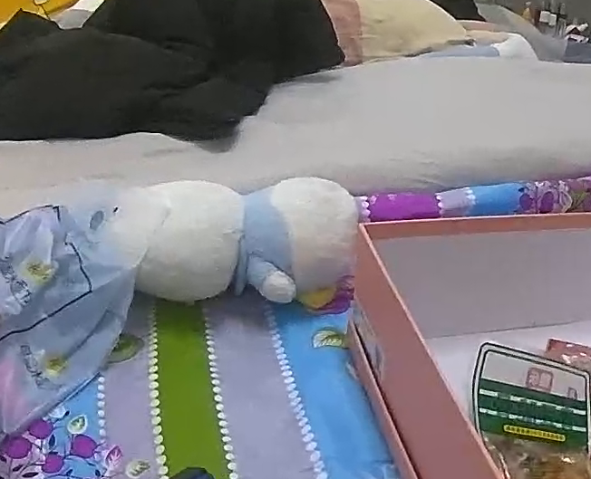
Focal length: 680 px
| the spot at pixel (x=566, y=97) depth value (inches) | 39 |
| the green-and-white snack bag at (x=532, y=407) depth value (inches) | 16 |
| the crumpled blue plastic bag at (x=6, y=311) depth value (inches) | 20 |
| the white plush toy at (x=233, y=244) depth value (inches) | 23 |
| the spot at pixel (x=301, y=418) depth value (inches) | 19 |
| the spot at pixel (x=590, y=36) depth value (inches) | 81 |
